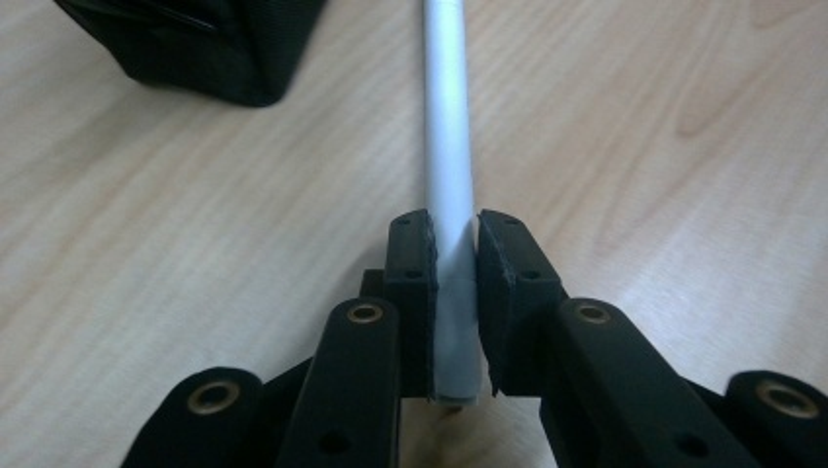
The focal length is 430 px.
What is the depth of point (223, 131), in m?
0.13
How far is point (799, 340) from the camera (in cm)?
10.7
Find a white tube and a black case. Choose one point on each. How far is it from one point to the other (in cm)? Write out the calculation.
White tube: pixel (446, 100), depth ~ 11.5 cm
Black case: pixel (217, 47), depth ~ 10.9 cm
Gap across the image ~ 6.1 cm
Depth gap = 11.5 - 10.9 = 0.6 cm
Straight-line distance = sqrt(gap across the image**2 + depth gap**2) = sqrt(6.1**2 + 0.6**2) = 6.1 cm
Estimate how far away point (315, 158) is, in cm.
12.6
